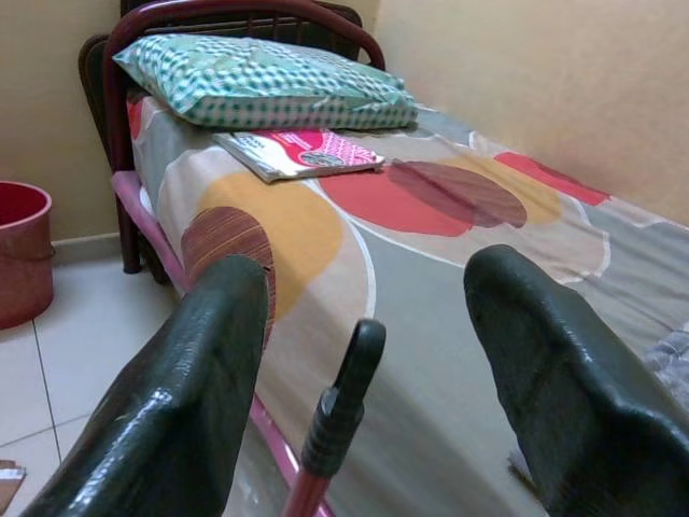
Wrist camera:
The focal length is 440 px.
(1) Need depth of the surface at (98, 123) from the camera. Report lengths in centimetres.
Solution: 111.2 centimetres
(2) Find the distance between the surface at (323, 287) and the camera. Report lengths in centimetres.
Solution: 53.1 centimetres
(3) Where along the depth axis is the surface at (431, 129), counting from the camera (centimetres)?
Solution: 115.1 centimetres
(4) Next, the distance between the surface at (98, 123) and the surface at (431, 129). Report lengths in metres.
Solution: 0.854 metres
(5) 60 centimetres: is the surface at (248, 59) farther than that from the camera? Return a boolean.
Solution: true
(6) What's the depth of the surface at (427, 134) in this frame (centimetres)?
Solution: 112.3 centimetres
